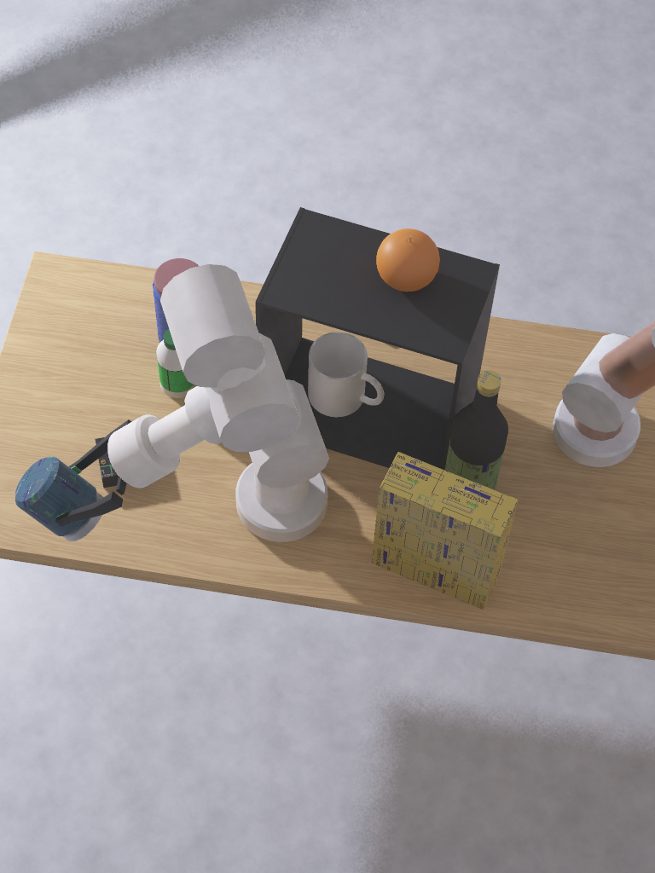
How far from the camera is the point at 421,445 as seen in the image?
2390mm

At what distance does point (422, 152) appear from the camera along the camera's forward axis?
3617 millimetres

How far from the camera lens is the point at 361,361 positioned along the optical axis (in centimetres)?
239.7

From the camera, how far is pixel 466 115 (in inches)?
144.86

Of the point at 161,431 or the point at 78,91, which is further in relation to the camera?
the point at 78,91

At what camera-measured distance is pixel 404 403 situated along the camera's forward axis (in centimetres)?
242.9

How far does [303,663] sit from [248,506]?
72.7cm

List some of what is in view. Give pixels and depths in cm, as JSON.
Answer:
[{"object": "jar", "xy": [56, 497], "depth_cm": 210.3}, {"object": "mug", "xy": [339, 375], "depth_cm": 244.8}]

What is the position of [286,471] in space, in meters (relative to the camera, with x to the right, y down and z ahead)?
(-0.054, 0.047, 2.159)

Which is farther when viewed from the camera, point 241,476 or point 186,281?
point 241,476

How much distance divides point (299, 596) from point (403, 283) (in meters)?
0.47

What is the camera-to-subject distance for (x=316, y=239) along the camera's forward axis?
86.79 inches

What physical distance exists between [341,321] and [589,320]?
135.7 centimetres

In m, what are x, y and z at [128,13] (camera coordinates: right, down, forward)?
(-0.471, -1.001, 3.829)

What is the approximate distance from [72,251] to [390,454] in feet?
4.29

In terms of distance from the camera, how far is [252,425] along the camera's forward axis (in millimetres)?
1947

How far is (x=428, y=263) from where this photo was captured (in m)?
2.11

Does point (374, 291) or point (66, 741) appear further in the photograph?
point (66, 741)
